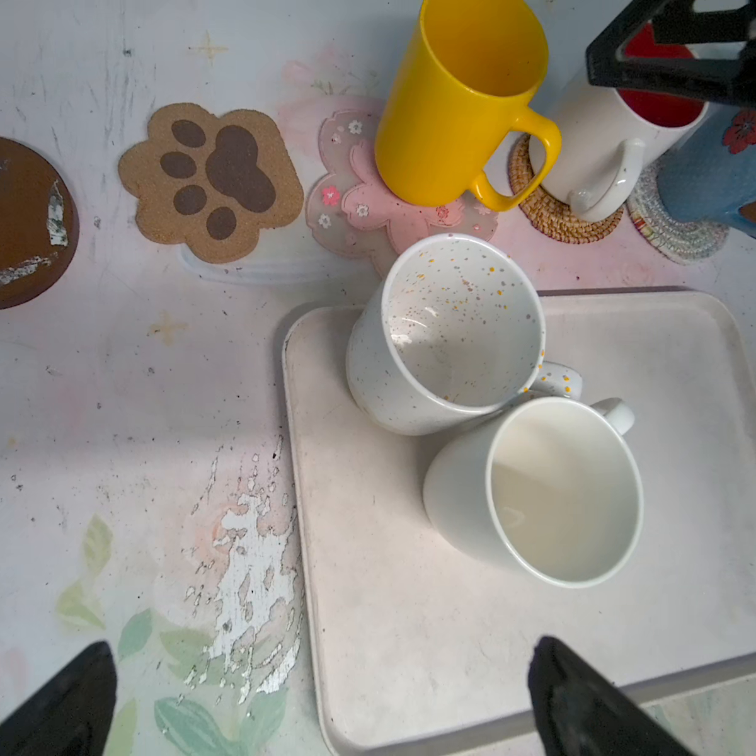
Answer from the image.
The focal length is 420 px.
Compared with the jaws, the tray located at (426, 623) is off to the right.
Relative to the camera, the plain white mug located at (569, 463) sits at a depth of 23 cm.
The lateral offset of the plain white mug located at (569, 463) from the gripper fingertips is 14 cm right.
With the gripper as reference, the speckled mug located at (447, 339) sits to the right.
In the pointing direction, the distance still to close between the jaws and the speckled mug located at (447, 339) is 22 cm.
